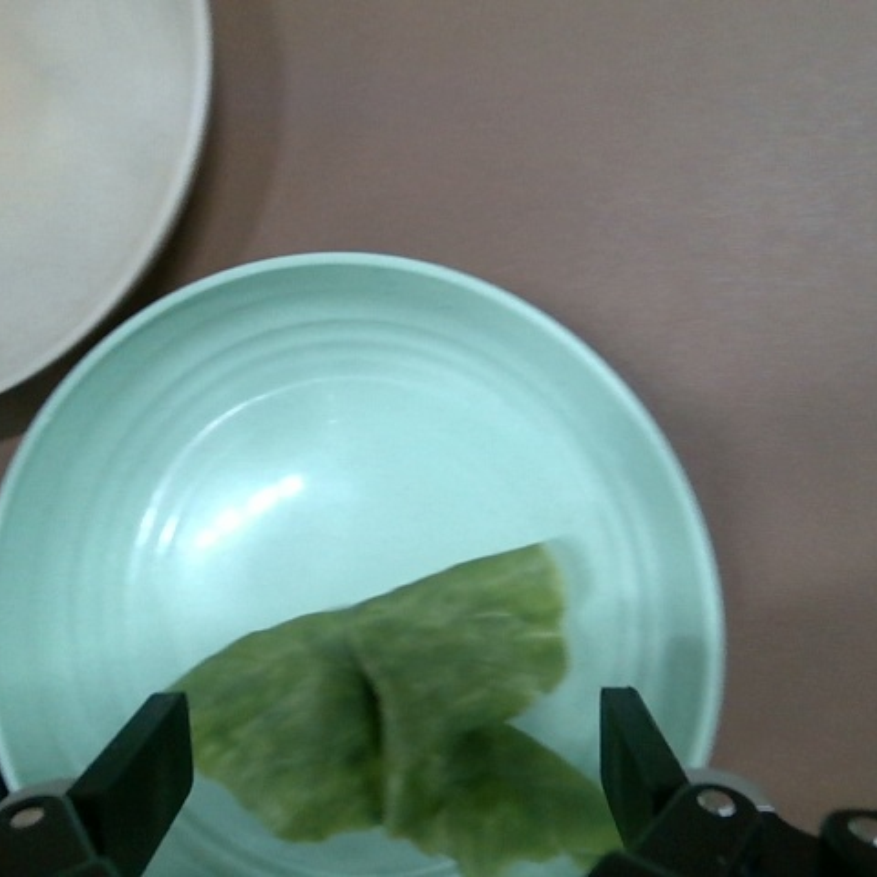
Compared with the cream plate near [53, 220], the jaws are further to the right in the image.
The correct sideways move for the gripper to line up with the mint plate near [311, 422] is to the left.
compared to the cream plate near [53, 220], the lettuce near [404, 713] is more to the right in this shot.
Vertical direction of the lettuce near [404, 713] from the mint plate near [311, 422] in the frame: down
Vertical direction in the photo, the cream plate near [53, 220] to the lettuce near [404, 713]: down.
